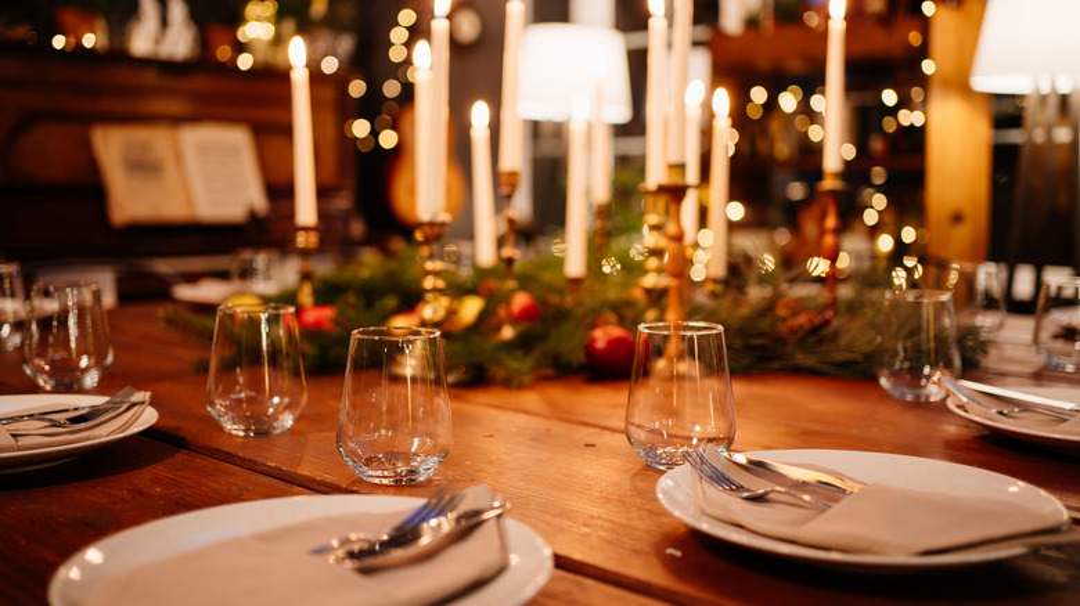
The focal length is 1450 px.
Input: Give me the range from the camera to the open book. Roughly is fine.
Output: I'd say 12 ft.
Input: Give me the direct distance from the lit taper candle at (302, 137) to the napkin on plate at (879, 519). Roughly is fine.
Output: Estimated: 3 ft.
Input: Compare the white plate with napkin at (873, 513) with the lit taper candle at (302, 137): which one is closer to the camera?
Output: the white plate with napkin
Input: What distance separates the white candle at (719, 186) from the camera? Roughly is fine.
Output: 6 ft.
Input: Where along the depth axis is the white dinner plate at (864, 472), counting from the camera? Roughly is fine.
Output: About 4 ft.
Input: What distance separates the napkin on plate at (879, 519) from the camera? Roughly is fine.
Output: Close to 3 ft.
